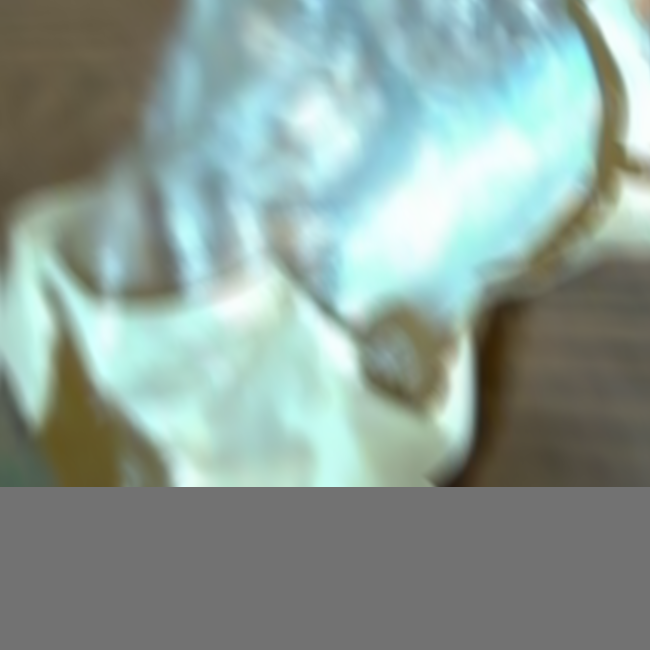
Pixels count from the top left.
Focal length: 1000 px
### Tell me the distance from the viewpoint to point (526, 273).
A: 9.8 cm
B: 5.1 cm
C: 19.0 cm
C

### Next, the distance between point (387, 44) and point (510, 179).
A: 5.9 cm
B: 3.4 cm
B

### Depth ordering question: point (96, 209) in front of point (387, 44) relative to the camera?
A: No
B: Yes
A

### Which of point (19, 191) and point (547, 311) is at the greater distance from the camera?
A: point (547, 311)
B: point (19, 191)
B

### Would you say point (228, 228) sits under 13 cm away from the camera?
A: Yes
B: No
B

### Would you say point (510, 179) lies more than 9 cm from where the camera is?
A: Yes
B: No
A

